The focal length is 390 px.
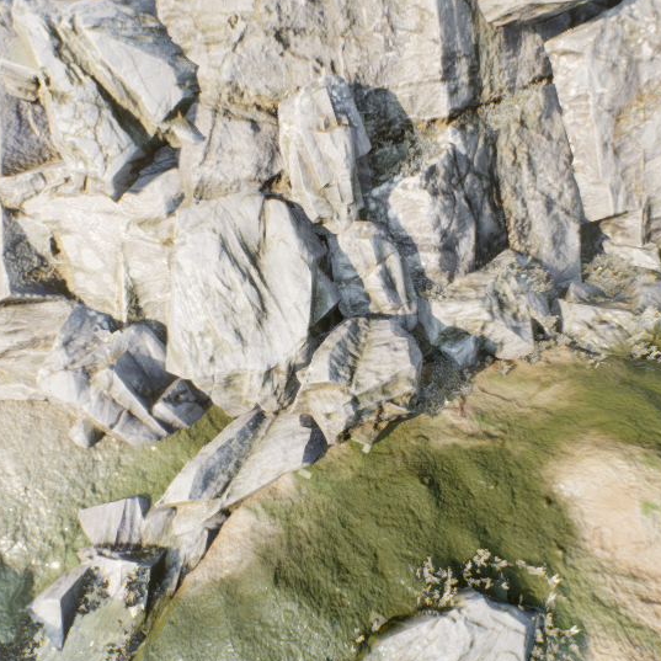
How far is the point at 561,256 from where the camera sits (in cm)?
1465

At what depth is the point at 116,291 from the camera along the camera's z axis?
1301 centimetres

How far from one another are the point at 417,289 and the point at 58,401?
12681 mm

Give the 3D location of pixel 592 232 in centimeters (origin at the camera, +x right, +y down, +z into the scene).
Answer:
(1008, -380, 1546)

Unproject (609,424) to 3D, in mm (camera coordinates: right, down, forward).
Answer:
(7260, 2429, 10450)

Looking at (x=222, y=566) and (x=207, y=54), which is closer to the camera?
(x=222, y=566)

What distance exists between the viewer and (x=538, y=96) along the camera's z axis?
535 inches

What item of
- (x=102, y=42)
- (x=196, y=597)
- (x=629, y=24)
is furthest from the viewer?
(x=629, y=24)

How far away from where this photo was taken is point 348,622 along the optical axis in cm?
852

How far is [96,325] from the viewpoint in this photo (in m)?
12.8

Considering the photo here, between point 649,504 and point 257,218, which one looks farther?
point 257,218

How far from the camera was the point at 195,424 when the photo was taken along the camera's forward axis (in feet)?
42.6

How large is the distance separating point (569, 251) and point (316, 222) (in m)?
9.43

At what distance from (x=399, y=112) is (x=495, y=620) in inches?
542

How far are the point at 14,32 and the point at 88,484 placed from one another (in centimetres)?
1474

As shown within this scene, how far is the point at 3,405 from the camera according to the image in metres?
13.1

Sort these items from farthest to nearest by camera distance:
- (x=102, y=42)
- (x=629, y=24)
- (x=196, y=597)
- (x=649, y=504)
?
(x=629, y=24)
(x=102, y=42)
(x=196, y=597)
(x=649, y=504)

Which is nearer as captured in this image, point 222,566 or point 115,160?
point 222,566

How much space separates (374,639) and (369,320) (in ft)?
25.6

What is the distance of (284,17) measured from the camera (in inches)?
477

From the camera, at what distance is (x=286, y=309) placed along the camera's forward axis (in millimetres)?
11750

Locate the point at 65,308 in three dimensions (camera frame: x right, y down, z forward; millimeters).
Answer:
(-8883, -750, 12974)

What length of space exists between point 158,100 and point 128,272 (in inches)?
213
